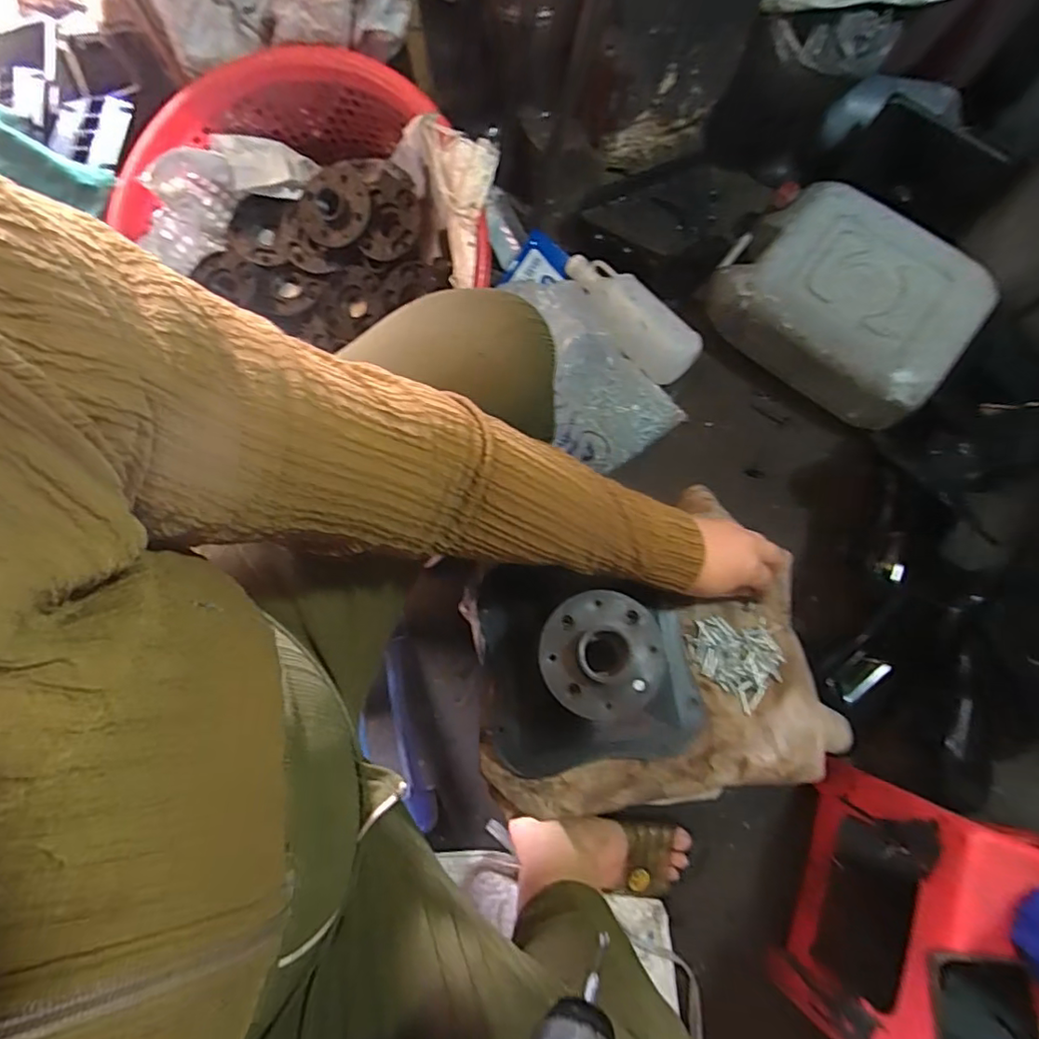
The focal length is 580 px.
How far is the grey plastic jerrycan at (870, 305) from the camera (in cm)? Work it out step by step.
Edge pixels: (739, 241), (945, 379)
Physical span ≈ 34.2 cm
Span in the image = √((945 − 739)² + (379 − 241)²) = 248 px
Depth = focal length × physical span ÷ span in the image = 580 × 34.2 ÷ 248 = 80.0 cm
